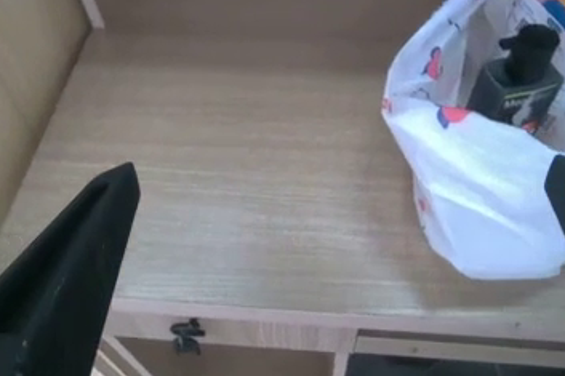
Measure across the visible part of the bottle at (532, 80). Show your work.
True span ≈ 5.5 cm
Edges: (492, 60), (555, 91)
Span in pixels = √((555 - 492)² + (91 - 60)²) = 70 px
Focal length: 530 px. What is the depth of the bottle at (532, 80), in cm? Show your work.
Depth = focal length · true span / span in pixels = 530 · 5.5 / 70 = 41.6 cm
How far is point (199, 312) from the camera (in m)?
0.422
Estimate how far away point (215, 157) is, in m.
0.490
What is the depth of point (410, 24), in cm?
59.8
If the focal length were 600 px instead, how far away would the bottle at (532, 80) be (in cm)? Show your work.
Depth = focal length · true span / span in pixels = 600 · 5.5 / 70 = 47.1 cm
